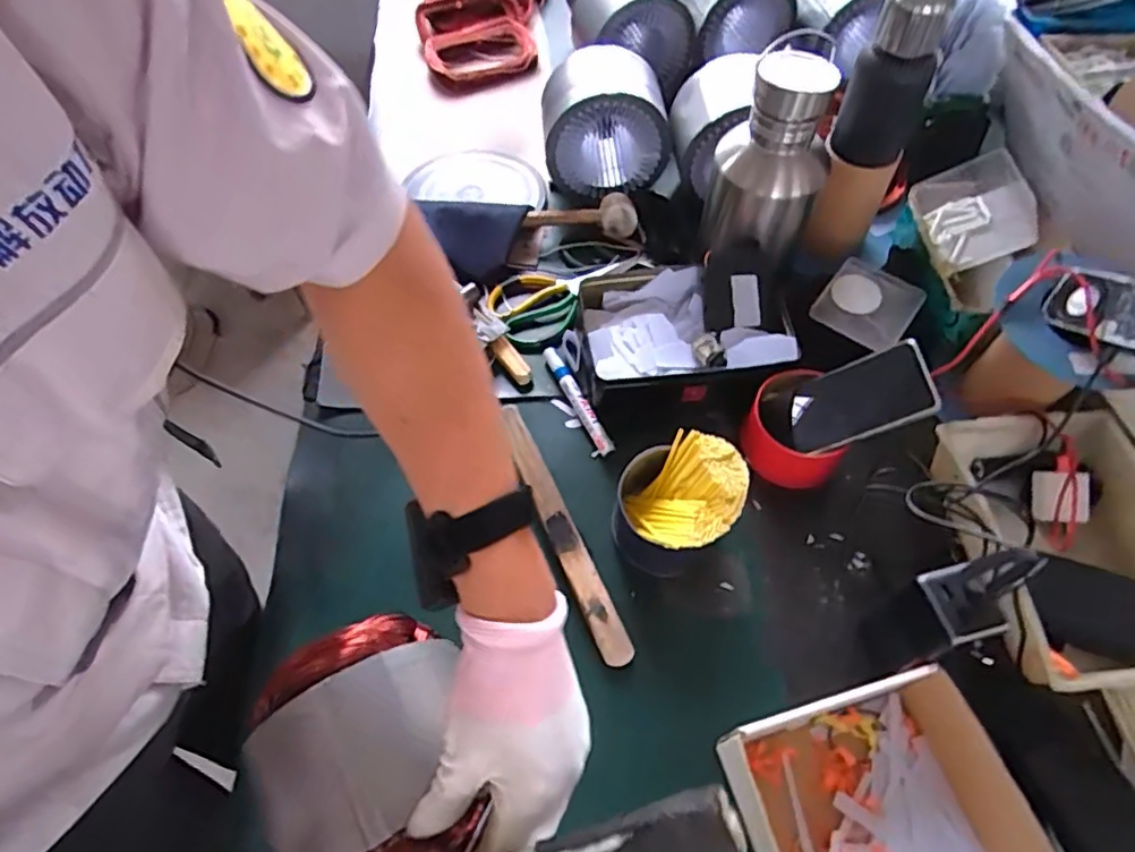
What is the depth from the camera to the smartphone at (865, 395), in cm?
61.4
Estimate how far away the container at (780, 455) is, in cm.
66.2
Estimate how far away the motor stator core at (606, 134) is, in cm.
83.4
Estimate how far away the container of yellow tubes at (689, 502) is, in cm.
59.1
